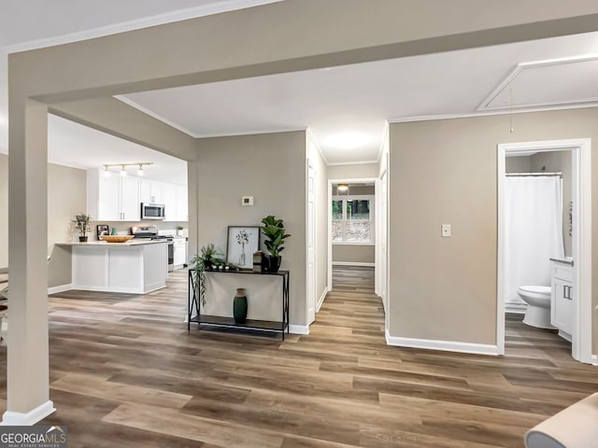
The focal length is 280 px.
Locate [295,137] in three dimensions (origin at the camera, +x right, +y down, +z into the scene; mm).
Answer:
(-41, -1078, 3531)

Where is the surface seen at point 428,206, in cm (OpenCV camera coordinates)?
(143, -19, 312)

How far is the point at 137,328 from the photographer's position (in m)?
3.70

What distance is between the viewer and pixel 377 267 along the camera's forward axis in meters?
5.50

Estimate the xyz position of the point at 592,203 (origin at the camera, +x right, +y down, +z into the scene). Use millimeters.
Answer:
(2839, -194, 2734)

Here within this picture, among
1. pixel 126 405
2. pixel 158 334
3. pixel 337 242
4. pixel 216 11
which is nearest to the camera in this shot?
pixel 216 11

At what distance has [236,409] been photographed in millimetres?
2072

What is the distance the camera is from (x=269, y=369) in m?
2.65

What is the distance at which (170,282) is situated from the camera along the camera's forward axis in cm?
652

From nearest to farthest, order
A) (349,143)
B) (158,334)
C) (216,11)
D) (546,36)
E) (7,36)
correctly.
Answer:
(546,36)
(216,11)
(7,36)
(158,334)
(349,143)

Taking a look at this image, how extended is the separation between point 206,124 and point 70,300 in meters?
4.20

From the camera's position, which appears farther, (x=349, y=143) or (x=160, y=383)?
(x=349, y=143)

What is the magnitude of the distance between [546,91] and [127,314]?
5.69 m

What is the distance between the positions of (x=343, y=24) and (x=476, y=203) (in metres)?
2.46

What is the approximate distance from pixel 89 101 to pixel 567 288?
518 cm

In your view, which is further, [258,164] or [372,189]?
[372,189]

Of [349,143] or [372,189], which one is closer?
[349,143]

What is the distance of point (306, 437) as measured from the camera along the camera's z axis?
5.91 feet

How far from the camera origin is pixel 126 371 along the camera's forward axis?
260 centimetres

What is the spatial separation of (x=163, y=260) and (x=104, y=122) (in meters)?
4.11

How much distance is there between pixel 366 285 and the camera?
619 cm

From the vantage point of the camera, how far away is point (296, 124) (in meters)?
3.39

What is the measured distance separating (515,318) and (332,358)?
2976 millimetres
